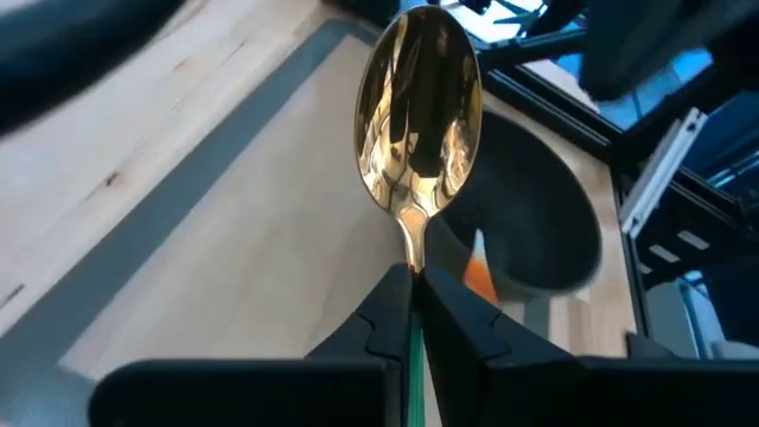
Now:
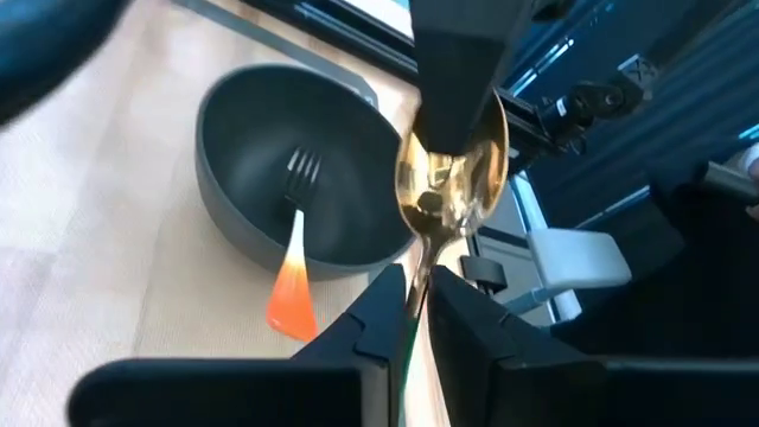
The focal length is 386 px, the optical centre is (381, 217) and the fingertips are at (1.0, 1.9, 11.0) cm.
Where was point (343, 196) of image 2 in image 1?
[511, 228]
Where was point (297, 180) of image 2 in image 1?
[471, 211]
